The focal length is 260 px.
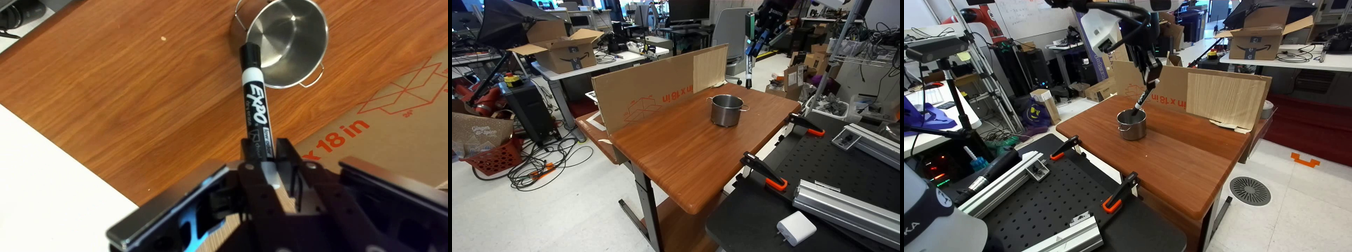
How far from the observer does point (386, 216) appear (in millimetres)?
106

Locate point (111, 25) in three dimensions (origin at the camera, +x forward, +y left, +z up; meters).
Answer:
(0.275, 0.121, 0.109)

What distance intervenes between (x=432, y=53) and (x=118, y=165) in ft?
1.705

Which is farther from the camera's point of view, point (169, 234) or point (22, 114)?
point (22, 114)

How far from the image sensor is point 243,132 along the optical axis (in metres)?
0.397

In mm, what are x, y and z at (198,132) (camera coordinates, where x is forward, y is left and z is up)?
(374, 38, -9)

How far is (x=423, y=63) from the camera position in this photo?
1.384 ft

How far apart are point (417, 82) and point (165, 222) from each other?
467mm

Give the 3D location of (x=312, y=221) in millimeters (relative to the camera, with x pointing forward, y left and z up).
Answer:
(93, -32, -34)

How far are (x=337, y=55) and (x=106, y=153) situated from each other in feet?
1.161

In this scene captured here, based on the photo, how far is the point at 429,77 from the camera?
403 millimetres

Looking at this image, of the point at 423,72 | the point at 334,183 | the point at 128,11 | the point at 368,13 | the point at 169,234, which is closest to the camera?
the point at 169,234

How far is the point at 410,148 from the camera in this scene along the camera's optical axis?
349 mm

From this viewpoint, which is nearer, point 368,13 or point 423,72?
point 368,13

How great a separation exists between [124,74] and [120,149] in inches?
4.25

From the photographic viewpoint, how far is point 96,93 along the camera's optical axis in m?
0.307

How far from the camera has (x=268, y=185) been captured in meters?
0.105

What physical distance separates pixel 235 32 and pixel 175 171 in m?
0.221

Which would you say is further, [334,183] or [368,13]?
[368,13]

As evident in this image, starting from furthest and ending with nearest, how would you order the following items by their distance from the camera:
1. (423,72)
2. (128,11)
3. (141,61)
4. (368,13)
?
(423,72) → (368,13) → (141,61) → (128,11)

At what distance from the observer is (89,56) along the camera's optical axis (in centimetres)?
28.4

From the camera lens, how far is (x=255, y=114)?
0.183 meters

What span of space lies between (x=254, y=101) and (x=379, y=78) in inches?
12.98
